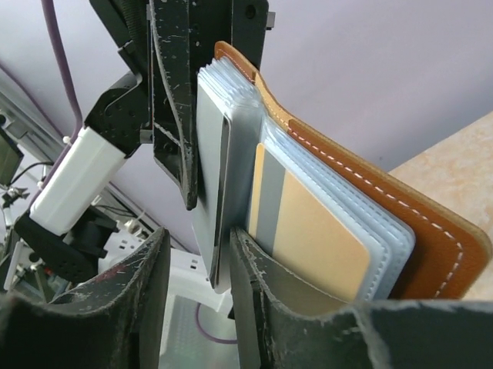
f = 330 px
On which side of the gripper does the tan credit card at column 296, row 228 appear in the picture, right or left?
right
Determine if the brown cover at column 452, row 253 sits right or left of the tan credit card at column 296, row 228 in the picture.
right
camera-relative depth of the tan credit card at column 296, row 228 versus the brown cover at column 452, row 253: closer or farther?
farther
